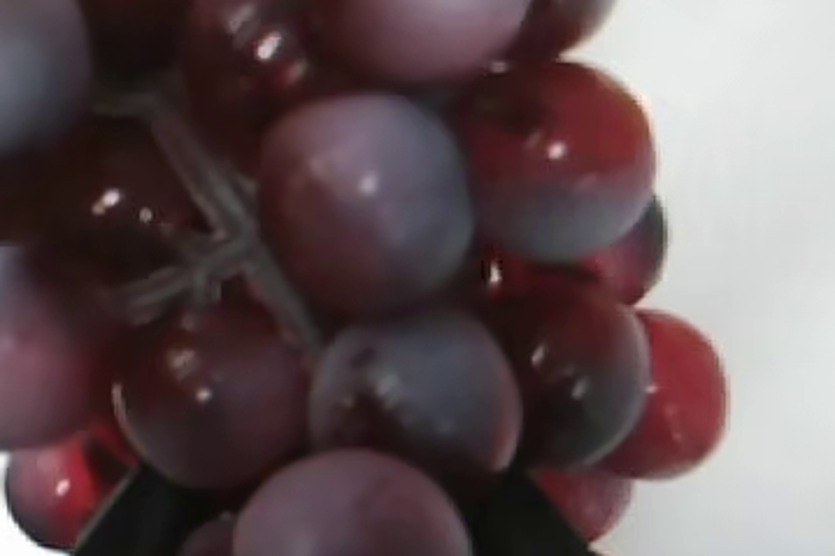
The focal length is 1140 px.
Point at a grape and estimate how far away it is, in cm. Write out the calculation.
Pixel: (364, 198)
Edge pixels: (260, 219), (465, 190)
Size in the image = √((465 - 260)² + (219 - 190)²) = 207 px
True size ≈ 1.7 cm
Depth = focal length × true size / size in the image = 1140 × 1.7 / 207 = 9.4 cm
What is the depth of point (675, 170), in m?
0.197
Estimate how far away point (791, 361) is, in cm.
20.5
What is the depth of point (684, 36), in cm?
19.1
